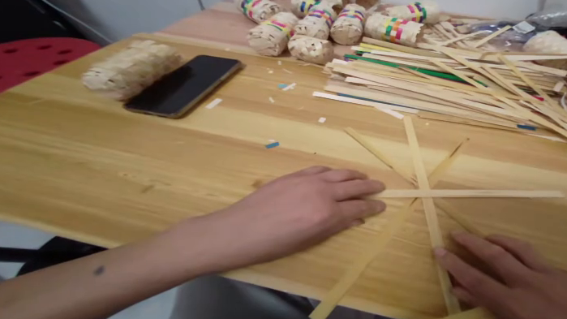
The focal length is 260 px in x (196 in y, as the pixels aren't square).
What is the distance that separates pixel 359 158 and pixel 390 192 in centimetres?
6.5

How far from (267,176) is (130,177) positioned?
14.1cm

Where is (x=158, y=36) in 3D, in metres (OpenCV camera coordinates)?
(-0.218, -0.303, 0.539)

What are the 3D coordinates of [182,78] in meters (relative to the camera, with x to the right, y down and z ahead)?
(-0.152, -0.175, 0.468)

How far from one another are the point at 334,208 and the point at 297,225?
31 mm

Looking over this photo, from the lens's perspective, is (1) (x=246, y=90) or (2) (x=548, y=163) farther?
(1) (x=246, y=90)

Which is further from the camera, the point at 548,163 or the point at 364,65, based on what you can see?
the point at 364,65

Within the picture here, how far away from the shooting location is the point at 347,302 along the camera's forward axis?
228 millimetres

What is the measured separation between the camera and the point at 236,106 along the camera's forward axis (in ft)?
1.294

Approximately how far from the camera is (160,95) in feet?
1.529

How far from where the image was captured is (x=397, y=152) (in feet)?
0.959

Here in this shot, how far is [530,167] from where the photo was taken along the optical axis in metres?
0.241

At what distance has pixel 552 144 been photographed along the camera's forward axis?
0.250 metres

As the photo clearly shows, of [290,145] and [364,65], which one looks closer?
[290,145]

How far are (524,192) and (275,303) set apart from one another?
38.4 cm

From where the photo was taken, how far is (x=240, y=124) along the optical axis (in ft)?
1.206

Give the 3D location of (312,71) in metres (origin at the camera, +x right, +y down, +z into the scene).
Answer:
(0.045, -0.196, 0.421)

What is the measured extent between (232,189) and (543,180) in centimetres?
35.7

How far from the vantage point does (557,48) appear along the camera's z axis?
0.286m

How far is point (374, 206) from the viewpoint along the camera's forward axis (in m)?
0.237

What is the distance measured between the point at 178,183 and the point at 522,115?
1.446ft
